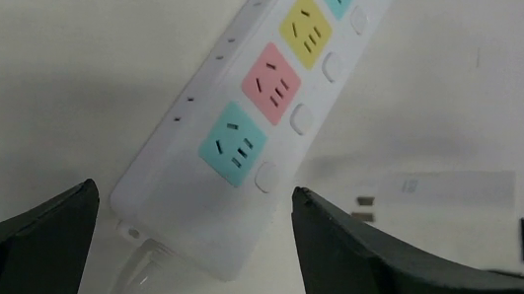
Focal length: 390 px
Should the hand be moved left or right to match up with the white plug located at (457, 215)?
right
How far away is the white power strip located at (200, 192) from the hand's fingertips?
1.7 inches
